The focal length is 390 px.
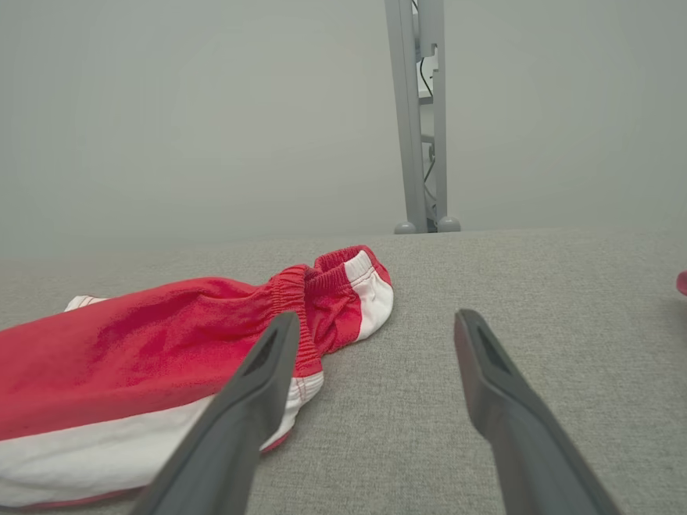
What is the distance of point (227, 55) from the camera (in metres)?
0.593

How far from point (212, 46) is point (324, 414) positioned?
22.88 inches

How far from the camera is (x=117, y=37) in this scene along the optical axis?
1.996 feet

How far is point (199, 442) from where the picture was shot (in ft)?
0.218

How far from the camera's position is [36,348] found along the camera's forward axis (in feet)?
0.660

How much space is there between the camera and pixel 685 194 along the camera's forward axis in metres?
0.549

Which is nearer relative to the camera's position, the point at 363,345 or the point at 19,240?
the point at 363,345

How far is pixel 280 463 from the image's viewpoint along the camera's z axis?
0.573ft

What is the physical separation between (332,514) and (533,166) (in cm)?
58.1

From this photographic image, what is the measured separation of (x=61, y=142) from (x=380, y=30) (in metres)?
0.569

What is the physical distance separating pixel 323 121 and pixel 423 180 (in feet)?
0.589

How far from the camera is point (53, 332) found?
20.7 cm

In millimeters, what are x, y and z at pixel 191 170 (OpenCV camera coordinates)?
(-257, -146, 685)

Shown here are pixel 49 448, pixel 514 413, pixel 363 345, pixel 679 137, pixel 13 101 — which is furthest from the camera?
pixel 13 101

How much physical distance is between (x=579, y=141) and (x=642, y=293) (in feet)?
1.312

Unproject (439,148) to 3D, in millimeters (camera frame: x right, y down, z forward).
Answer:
(150, -169, 606)

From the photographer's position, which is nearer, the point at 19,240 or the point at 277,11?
the point at 277,11

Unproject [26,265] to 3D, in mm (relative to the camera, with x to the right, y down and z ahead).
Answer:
(-410, 11, 519)

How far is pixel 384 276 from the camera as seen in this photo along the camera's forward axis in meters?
0.274

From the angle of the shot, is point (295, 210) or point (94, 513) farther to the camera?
point (295, 210)

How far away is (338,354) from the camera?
0.233 metres

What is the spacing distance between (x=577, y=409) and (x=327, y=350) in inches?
5.46

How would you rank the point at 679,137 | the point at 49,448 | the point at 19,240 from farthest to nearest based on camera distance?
the point at 19,240 > the point at 679,137 > the point at 49,448
